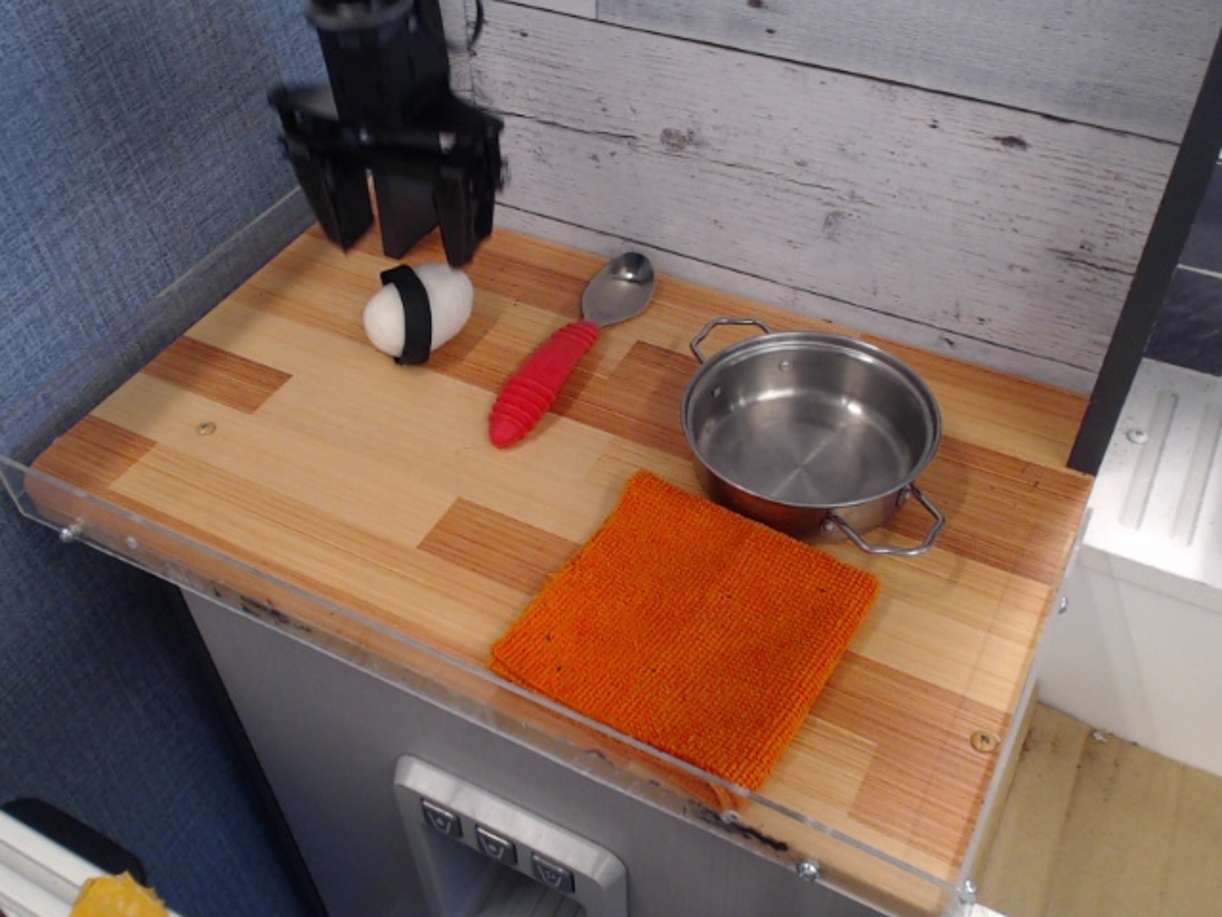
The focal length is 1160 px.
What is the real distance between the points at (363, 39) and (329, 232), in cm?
9.9
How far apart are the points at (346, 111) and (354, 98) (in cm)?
0.8
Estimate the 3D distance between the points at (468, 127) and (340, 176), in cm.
7.4
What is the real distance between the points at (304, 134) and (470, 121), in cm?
7.5
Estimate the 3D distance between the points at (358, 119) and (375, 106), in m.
0.012
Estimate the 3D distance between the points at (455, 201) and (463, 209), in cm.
0.4
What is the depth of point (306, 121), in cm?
47.2
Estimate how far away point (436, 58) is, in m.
0.459
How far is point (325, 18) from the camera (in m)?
0.412
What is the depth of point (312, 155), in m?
0.467
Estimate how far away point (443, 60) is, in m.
0.465
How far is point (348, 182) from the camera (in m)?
0.492
